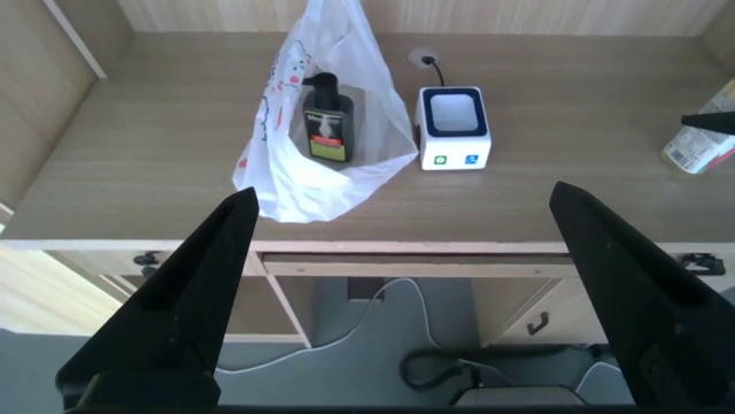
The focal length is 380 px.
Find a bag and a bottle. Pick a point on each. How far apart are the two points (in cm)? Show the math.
Bag: at (310, 190), depth ≈ 44.5 cm
Bottle: at (327, 105), depth ≈ 48.6 cm
Offset across the image ≈ 11.2 cm
Depth offset = 48.6 - 44.5 = 4.1 cm
Total distance = √(offset across the image² + depth offset²) = √(11.2² + 4.1²) = 11.9 cm
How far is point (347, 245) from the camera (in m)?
0.500
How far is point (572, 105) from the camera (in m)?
0.646
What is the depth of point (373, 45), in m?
0.584
